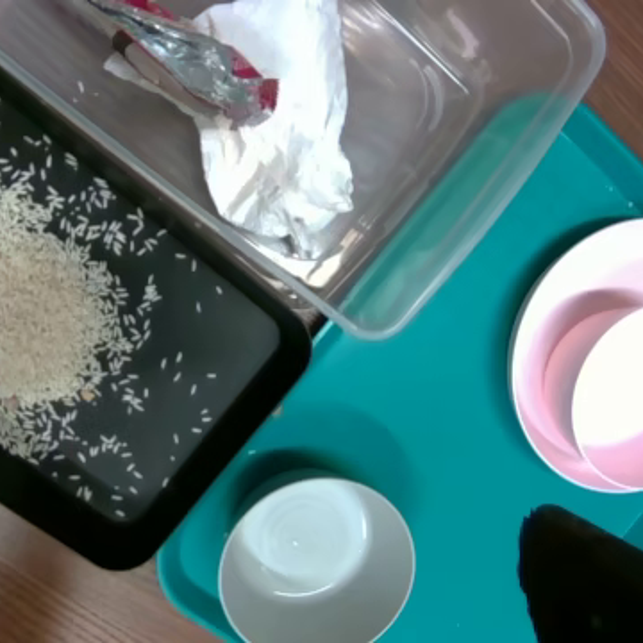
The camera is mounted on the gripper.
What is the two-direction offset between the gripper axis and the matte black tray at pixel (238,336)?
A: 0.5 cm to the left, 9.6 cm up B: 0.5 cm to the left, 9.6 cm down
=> B: 0.5 cm to the left, 9.6 cm down
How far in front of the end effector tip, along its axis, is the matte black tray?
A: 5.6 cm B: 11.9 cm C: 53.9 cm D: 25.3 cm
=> D: 25.3 cm
